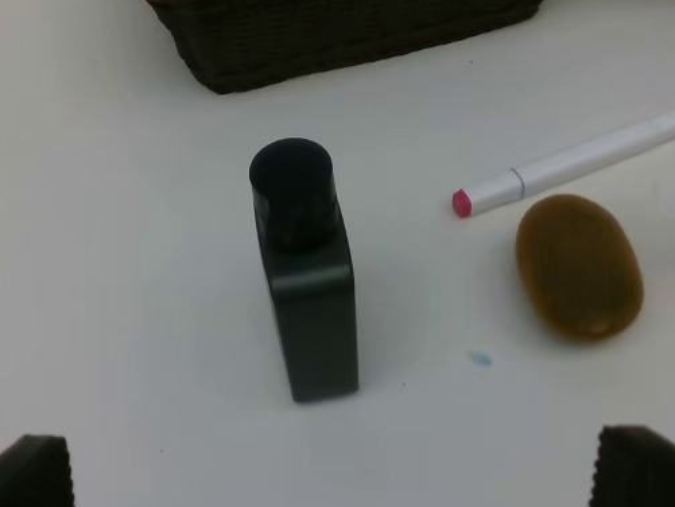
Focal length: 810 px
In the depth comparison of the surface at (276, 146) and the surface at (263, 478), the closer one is the surface at (276, 146).
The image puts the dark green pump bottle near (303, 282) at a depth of 319 millimeters.
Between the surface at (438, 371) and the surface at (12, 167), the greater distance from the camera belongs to the surface at (12, 167).
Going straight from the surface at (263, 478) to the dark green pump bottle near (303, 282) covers 116 millimeters.
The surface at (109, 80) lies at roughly 549 millimeters from the camera.
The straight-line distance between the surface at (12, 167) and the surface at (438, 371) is 292 millimeters.
